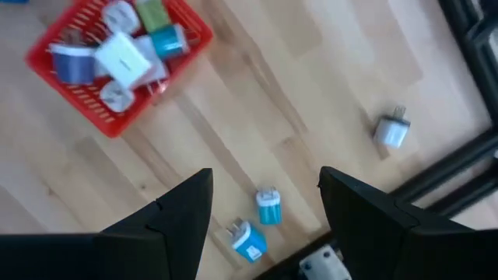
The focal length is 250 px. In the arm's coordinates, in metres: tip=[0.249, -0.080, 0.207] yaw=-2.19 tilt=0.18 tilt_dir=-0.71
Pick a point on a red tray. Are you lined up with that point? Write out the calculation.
Red tray: pixel (47, 58)
Going straight down, the gripper lands at: (254, 123)
Error right in the picture ≈ -0.210 m
Error up in the picture ≈ 0.072 m
Picture right, in the arm's axes = (cos(yaw), sin(yaw)) = (cos(-2.19), sin(-2.19)) = (-0.580, -0.814)
Picture up, in the arm's axes = (-sin(yaw), cos(yaw)) = (0.814, -0.580)
Move = error right · picture right + error up · picture up = -0.210 · (-0.580, -0.814) + 0.072 · (0.814, -0.580) = (0.180, 0.129) m
New position = tip + move = (0.249, -0.080) + (0.180, 0.129) = (0.429, 0.049) m
Length of the move = √(0.180² + 0.129²) = 0.221 m
Lined up (within 0.02 m)? 0.221 ≥ 0.02, so no
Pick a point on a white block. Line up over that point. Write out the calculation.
White block: pixel (123, 56)
Going straight down, the gripper lands at: (254, 123)
Error right in the picture ≈ -0.134 m
Error up in the picture ≈ 0.074 m
Picture right, in the arm's axes = (cos(yaw), sin(yaw)) = (cos(-2.19), sin(-2.19)) = (-0.580, -0.814)
Picture up, in the arm's axes = (-sin(yaw), cos(yaw)) = (0.814, -0.580)
Move = error right · picture right + error up · picture up = -0.134 · (-0.580, -0.814) + 0.074 · (0.814, -0.580) = (0.138, 0.066) m
New position = tip + move = (0.249, -0.080) + (0.138, 0.066) = (0.387, -0.014) m
Length of the move = √(0.138² + 0.066²) = 0.153 m
Already lined up (within 0.02 m)? 0.153 ≥ 0.02, so no
